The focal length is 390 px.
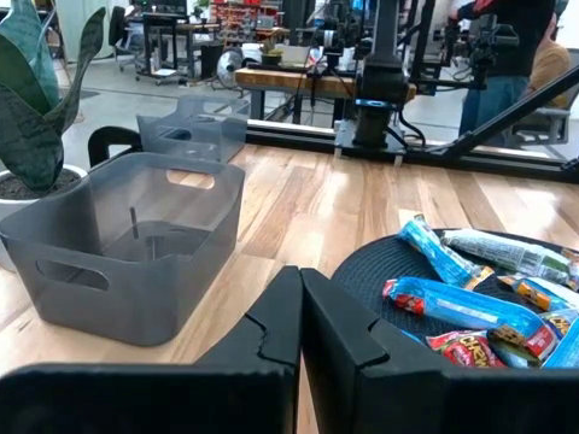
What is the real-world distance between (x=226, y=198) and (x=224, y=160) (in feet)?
0.876

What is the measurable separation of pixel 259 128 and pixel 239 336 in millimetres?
770

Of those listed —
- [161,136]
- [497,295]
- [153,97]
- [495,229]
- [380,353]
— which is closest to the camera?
[380,353]

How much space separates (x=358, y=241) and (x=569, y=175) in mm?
472

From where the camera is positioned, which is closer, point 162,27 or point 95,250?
point 95,250

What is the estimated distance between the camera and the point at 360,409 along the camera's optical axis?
6.0 cm

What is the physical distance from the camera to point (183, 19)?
4.674 m

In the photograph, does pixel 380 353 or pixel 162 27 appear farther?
pixel 162 27

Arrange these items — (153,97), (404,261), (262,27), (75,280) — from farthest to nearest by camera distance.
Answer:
(262,27) > (153,97) > (404,261) > (75,280)

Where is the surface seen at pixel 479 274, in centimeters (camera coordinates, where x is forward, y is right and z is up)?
(36.4, 17.3, -5.3)

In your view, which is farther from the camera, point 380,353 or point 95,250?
point 95,250

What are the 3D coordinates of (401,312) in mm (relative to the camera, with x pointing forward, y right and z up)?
(341, 96, -83)

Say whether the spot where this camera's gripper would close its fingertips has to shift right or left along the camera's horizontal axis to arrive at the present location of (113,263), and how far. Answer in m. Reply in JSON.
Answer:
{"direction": "left", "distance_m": 0.121}

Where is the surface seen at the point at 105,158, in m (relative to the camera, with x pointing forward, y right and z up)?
(0.641, -0.310, 0.098)

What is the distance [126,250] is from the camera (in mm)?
408

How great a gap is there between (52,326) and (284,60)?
6.295 feet

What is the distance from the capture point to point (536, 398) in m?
0.036

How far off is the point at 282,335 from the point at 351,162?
669 millimetres

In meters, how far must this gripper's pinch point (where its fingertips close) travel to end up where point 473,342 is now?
0.223

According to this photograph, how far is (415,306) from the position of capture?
1.104 ft

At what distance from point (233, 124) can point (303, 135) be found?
163 mm

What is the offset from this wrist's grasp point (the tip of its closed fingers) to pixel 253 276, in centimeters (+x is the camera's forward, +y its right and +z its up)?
(27.2, -4.0, -3.8)

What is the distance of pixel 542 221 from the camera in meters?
0.546

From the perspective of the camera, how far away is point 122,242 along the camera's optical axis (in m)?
0.416

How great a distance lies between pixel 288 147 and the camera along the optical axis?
0.764 m

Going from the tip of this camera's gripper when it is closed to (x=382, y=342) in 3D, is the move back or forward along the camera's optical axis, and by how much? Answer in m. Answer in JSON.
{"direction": "back", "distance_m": 0.045}

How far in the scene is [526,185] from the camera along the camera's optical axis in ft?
2.207
